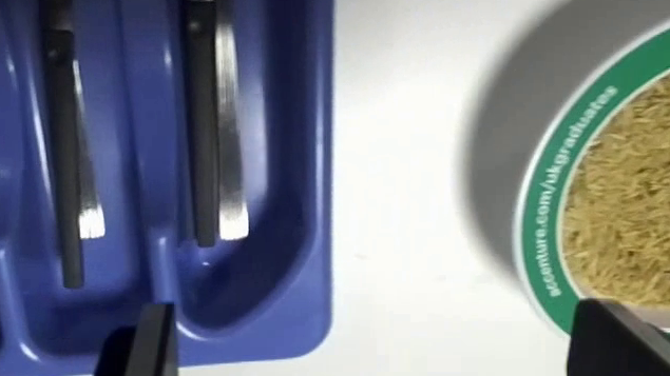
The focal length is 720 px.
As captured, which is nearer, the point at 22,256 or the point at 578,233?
the point at 22,256

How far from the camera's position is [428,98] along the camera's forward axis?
1.151 ft

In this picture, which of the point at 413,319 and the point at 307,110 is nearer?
the point at 307,110

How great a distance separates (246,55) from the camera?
323 millimetres

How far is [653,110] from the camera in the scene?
329mm

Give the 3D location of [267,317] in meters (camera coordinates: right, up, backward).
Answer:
(-0.031, -0.059, -0.321)

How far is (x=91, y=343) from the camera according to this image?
321 millimetres

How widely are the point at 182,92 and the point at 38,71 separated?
6.3 centimetres

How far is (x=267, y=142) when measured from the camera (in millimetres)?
337

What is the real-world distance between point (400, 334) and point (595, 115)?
5.88 inches

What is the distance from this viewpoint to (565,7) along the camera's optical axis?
0.349 m

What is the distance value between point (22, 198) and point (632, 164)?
10.55 inches

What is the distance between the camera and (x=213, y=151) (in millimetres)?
327

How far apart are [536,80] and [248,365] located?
0.202m

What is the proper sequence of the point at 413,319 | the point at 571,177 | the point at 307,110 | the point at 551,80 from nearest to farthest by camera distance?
the point at 307,110
the point at 571,177
the point at 551,80
the point at 413,319

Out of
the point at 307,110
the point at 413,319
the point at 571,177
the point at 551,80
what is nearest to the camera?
the point at 307,110

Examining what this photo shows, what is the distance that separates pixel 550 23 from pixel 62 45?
21.7 centimetres

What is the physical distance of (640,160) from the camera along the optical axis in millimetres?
339

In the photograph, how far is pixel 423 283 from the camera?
0.383m

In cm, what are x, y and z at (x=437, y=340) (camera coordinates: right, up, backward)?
(5.4, -8.3, -39.7)

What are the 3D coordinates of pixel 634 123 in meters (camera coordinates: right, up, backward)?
(0.124, 0.026, -0.329)

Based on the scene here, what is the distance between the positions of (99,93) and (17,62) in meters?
0.037

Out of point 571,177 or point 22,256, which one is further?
point 571,177
